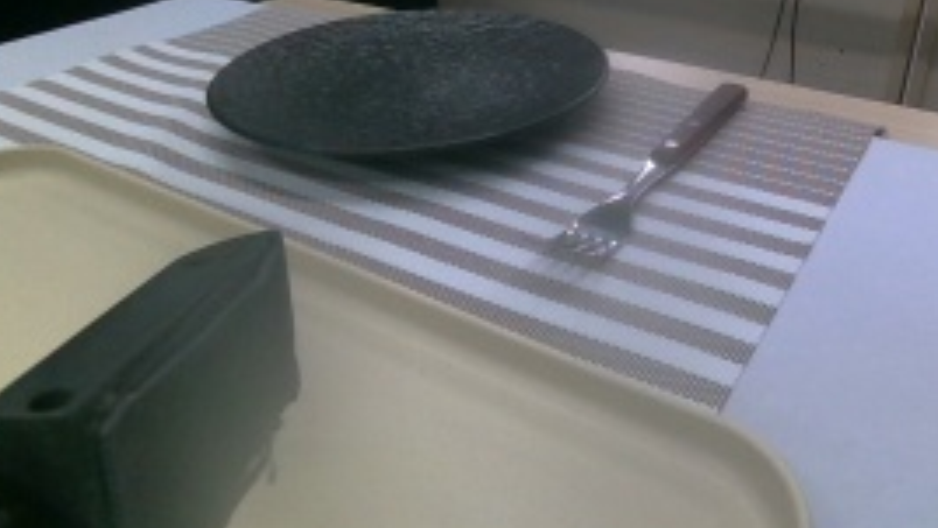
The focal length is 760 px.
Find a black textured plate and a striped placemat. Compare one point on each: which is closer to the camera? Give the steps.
Black textured plate: pixel (393, 82), depth ≈ 42.7 cm
Striped placemat: pixel (446, 218), depth ≈ 31.6 cm
Comparison: 31.6 < 42.7
Answer: striped placemat
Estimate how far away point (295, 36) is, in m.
0.457
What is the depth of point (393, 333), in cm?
24.5
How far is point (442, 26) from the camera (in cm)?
48.0
